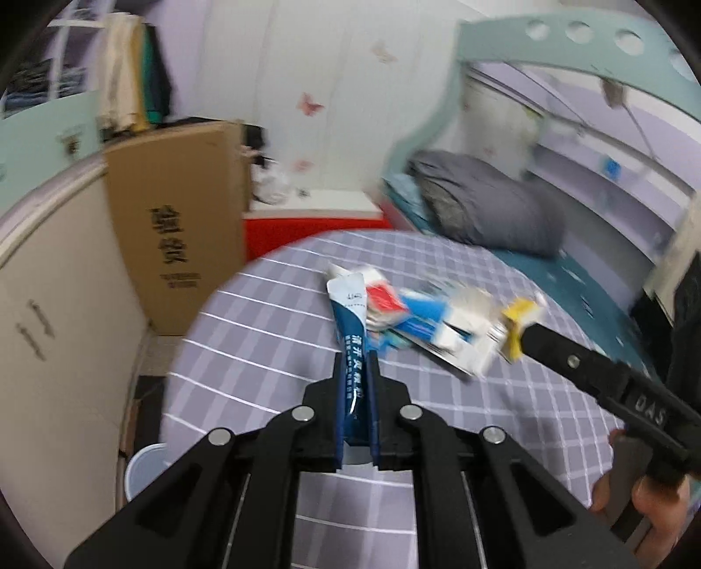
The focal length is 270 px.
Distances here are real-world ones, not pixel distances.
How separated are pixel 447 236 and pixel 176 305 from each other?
1176 millimetres

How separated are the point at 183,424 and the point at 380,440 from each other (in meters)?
0.18

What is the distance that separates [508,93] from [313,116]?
4.263ft

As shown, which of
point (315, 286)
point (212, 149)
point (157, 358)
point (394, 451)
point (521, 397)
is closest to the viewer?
point (394, 451)

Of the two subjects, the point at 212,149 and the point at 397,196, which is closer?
the point at 212,149

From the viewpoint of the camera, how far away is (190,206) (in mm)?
697

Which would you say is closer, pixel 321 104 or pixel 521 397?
pixel 521 397

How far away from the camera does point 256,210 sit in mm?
1163

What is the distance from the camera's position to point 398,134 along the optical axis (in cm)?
135.6

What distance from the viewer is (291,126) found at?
47.37 inches

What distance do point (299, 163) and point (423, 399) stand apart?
1.45 meters

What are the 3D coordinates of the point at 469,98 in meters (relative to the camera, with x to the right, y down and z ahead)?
(0.729, -1.211, 1.238)

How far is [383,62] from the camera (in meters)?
1.04

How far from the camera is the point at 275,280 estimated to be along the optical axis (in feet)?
1.02

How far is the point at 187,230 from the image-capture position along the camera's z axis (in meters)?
0.74

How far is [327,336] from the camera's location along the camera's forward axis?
0.26 meters

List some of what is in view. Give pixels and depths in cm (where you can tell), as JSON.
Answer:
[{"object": "cream cabinet", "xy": [57, 314]}, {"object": "checked bedsheet", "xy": [272, 333], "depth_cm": 25.1}, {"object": "white cup", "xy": [143, 468]}, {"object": "yellow packet", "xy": [519, 314], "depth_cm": 25.9}]

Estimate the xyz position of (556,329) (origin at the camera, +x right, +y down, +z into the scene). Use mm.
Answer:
(311, 56, 321)
